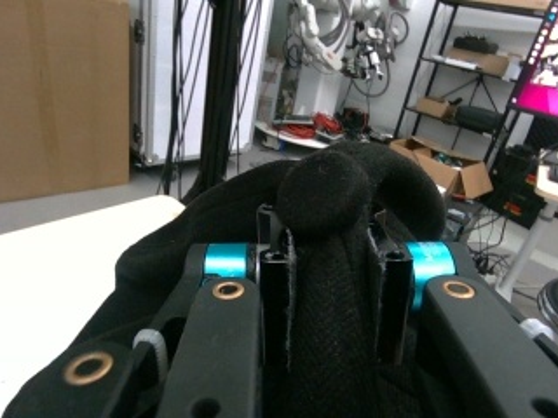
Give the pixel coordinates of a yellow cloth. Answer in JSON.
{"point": null}
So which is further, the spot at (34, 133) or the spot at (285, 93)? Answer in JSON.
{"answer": "spot at (285, 93)"}
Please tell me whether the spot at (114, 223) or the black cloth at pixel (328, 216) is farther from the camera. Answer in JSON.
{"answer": "spot at (114, 223)"}
